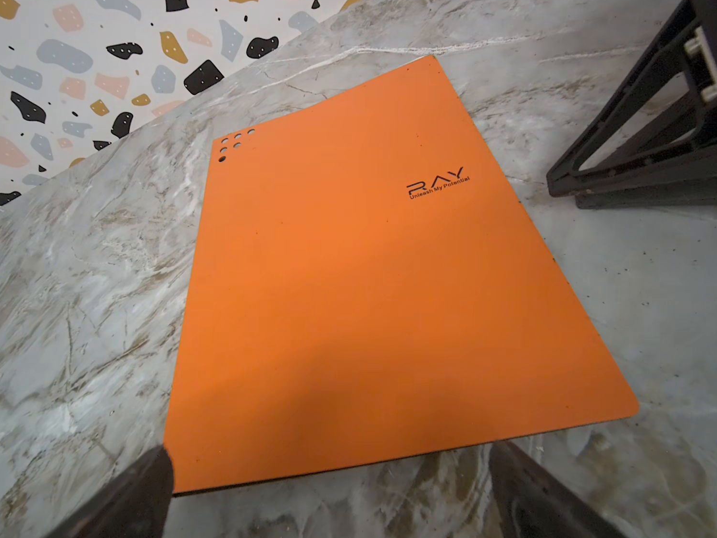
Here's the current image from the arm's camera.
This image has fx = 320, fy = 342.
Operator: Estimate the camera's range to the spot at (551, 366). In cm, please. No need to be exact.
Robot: 16 cm.
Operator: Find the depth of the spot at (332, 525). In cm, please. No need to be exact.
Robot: 15 cm.
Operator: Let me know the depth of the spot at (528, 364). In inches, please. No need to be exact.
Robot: 6 in.
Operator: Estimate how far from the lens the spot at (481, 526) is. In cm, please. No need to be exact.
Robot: 14 cm.
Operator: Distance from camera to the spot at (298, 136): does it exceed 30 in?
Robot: No.
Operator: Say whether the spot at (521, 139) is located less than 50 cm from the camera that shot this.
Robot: Yes.
